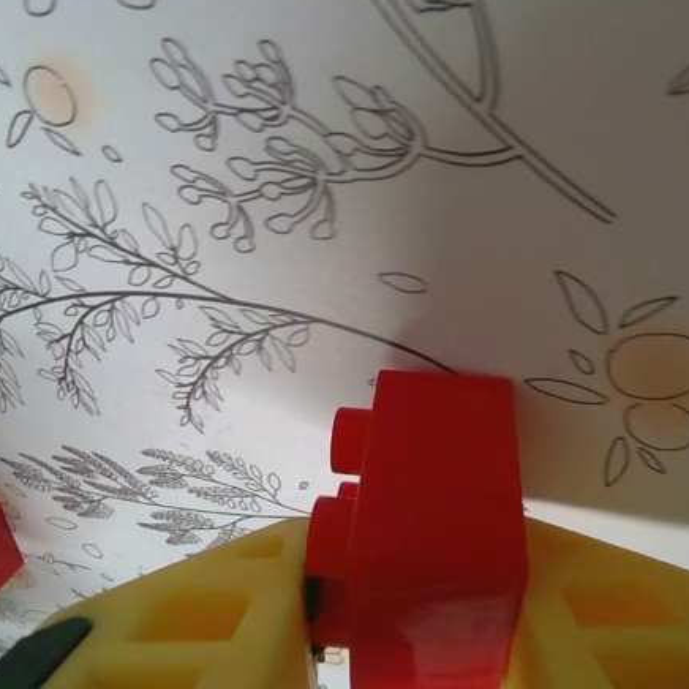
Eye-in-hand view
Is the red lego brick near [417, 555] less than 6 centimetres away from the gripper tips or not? yes
